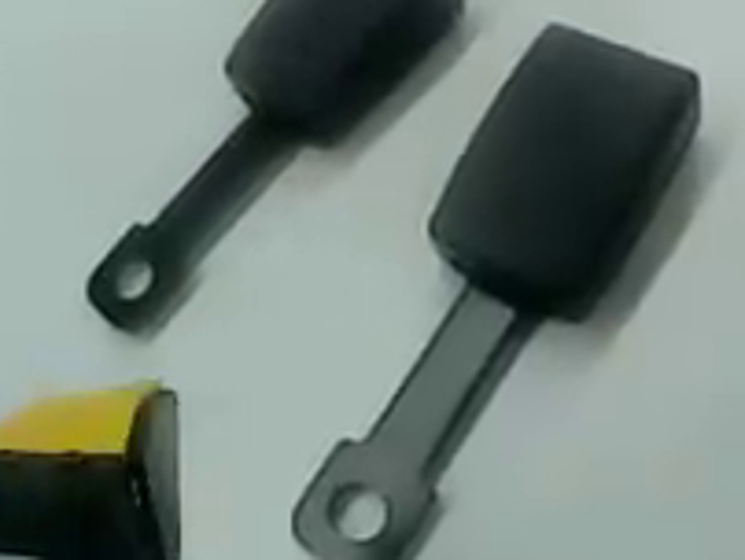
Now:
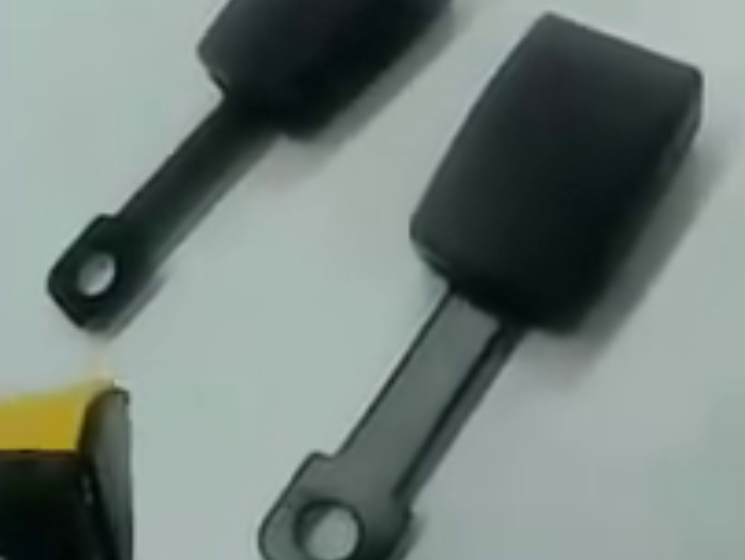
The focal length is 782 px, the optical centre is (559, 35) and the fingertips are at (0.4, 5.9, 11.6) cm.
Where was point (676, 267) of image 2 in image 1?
[680, 257]
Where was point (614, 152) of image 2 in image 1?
[617, 153]
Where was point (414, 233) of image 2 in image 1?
[433, 233]
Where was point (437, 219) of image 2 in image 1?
[453, 218]
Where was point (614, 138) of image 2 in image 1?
[617, 139]
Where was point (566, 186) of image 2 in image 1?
[573, 184]
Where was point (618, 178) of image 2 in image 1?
[622, 176]
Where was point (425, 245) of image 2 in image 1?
[444, 243]
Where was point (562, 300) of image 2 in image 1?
[573, 291]
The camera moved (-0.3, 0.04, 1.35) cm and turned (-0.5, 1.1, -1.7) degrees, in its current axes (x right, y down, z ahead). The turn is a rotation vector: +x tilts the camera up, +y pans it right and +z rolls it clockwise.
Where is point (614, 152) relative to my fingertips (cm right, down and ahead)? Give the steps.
Match in image 1: (617, 153)
Lens distortion: small
With the camera's turn undone = (617, 153) rotated by (0.5, -1.1, 1.7) degrees = (598, 147)
Parallax in x = 598 - 614 = -16 px
Pixels from centre = 598 - 559 = 39 px
Depth = (focal length * move right - pixels from centre * move ahead) / parallax = (782 * (-0.3) - 39 * 1.35) / (-16) = (-234.6 - 52.65) / (-16) = -287.25 / (-16) = 18.0 cm
Right of the camera = (x - centre x) * depth / focal length = (614 - 559) * 18.0 / 782 = 1.3 cm
Down from the camera = (y - centre y) * depth / focal length = (152 - 35) * 18.0 / 782 = 2.7 cm
From the fingertips = (right, down, depth) - fingertips = (1.3, 2.7, 18.0) - (0.4, 5.9, 11.6) = (0.9, -3.2, 6.4) cm
Between the fingers? no
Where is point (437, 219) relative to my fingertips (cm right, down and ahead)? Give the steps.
Match in image 1: (453, 218)
Lens distortion: small
With the camera's turn undone = (453, 218) rotated by (0.5, -1.1, 1.7) degrees = (433, 208)
Parallax in y = 208 - 219 = -11 px
Pixels from centre = 208 - 35 = 173 px
Depth = (focal length * move down - pixels from centre * move ahead) / parallax = (782 * 0.04 - 173 * 1.35) / (-11) = (31.28 - 233.55) / (-11) = -202.27 / (-11) = 18.4 cm
Right of the camera: about -3.0 cm
Down from the camera: about 4.5 cm
From the fingertips = (right, down, depth) - fingertips = (-3.0, 4.5, 18.4) - (0.4, 5.9, 11.6) = (-3.4, -1.4, 6.8) cm
Between the fingers? no
